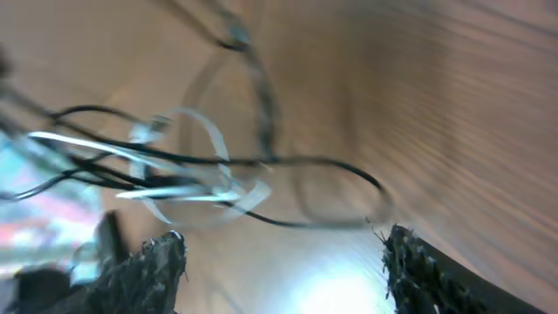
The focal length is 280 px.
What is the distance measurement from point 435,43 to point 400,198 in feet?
0.505

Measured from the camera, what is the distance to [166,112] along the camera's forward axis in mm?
607

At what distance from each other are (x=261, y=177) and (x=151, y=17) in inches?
26.82

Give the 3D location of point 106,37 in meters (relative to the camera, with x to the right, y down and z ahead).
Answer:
(-0.463, -0.324, 0.766)

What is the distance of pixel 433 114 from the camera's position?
10.11 inches

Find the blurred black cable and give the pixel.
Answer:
(288, 161)

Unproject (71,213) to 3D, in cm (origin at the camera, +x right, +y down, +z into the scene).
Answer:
(-73.0, 20.5, 99.7)

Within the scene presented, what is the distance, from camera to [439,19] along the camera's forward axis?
0.899 feet

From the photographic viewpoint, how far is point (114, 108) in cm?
83.5

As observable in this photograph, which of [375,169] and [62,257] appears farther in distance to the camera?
[62,257]

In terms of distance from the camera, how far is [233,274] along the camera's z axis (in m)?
0.368

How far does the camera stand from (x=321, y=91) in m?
0.348

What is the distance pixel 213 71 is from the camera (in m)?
0.523

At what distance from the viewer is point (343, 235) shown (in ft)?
0.933

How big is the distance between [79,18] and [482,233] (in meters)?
0.922

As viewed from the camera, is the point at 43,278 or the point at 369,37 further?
the point at 43,278

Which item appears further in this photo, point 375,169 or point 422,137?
point 375,169

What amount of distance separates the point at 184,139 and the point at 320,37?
0.307 m
